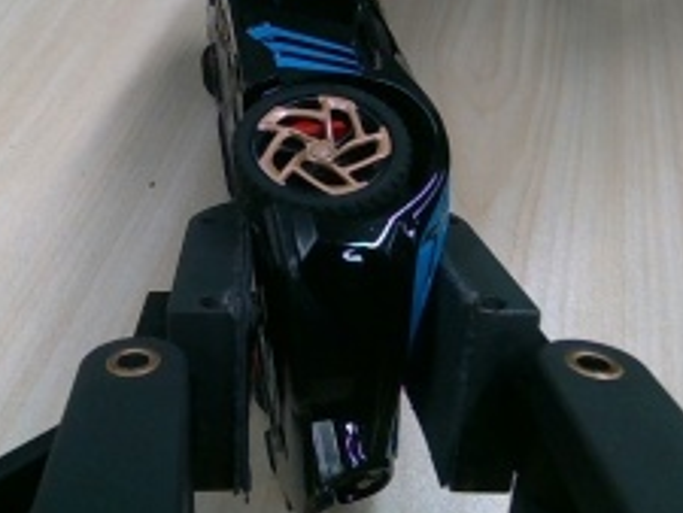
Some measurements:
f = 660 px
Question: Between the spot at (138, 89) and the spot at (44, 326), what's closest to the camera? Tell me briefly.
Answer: The spot at (44, 326), it seems.

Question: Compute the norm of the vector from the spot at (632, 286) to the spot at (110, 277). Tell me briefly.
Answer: About 11.6 centimeters apart.

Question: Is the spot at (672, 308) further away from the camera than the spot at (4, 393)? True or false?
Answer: True

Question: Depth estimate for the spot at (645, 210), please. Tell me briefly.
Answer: Somewhere near 17.1 centimeters.

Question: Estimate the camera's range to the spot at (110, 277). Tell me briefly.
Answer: The spot at (110, 277) sits about 14.1 centimeters away.

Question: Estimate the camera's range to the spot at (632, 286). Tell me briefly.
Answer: It's roughly 15.7 centimeters from the lens.

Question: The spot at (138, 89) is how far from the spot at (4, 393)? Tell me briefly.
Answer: It comes to 9.0 centimeters.

